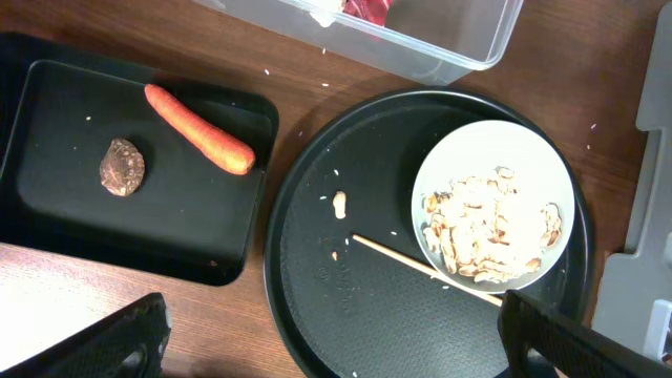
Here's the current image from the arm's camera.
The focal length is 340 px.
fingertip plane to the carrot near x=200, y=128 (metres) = 0.256
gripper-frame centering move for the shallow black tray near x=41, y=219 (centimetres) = left: 29.9; down: 10.6
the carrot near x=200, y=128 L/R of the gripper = left
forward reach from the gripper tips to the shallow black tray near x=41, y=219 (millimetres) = 221
